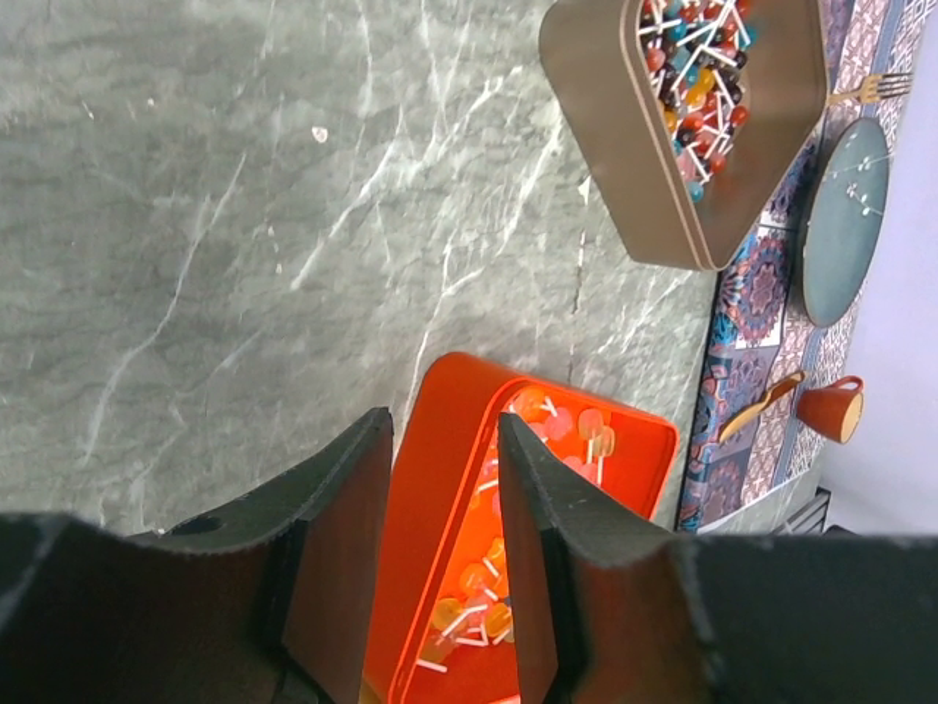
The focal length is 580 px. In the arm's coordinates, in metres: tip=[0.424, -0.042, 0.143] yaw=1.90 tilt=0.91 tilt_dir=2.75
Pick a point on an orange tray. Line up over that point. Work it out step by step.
Orange tray: at (434, 534)
Spot straight below the gripper: (261, 339)
Gap right in the image ~ 0.063 m
Gap up in the image ~ -0.098 m
Image right, in the arm's axes = (cos(yaw), sin(yaw)) = (cos(1.90), sin(1.90)) = (-0.323, 0.946)
Image up, in the arm's axes = (-sin(yaw), cos(yaw)) = (-0.946, -0.323)
Move = gap right * image right + gap up * image up = 0.063 * (-0.323, 0.946) + (-0.098) * (-0.946, -0.323) = (0.072, 0.091) m
Goal = tip + move = (0.424, -0.042) + (0.072, 0.091) = (0.496, 0.049) m
Distance to move = sqrt(0.072**2 + 0.091**2) = 0.116 m
Lined up before moving (within 0.02 m)? 0.116 >= 0.02, so no
